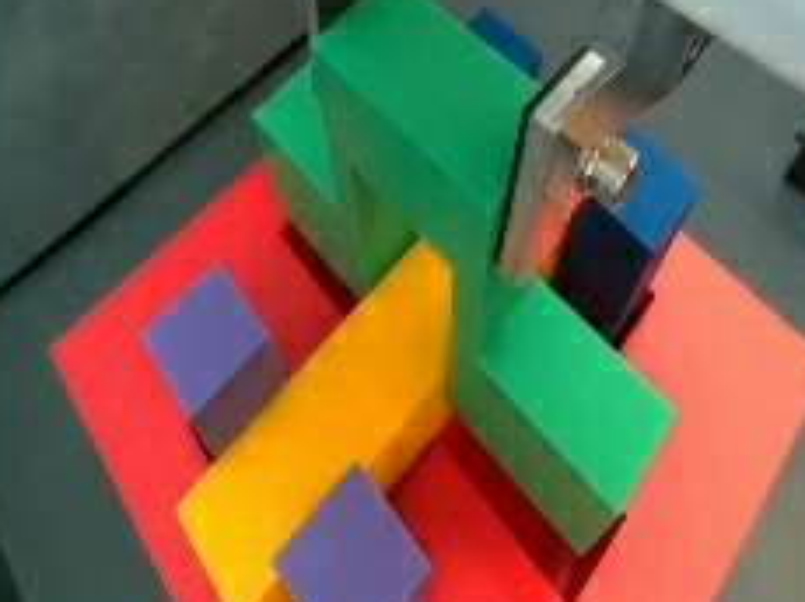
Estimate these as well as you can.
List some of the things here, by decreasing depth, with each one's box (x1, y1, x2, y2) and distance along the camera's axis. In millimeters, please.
blue block: [469, 7, 542, 77]; 220 mm
blue block: [553, 130, 700, 343]; 197 mm
purple block: [144, 262, 284, 458]; 168 mm

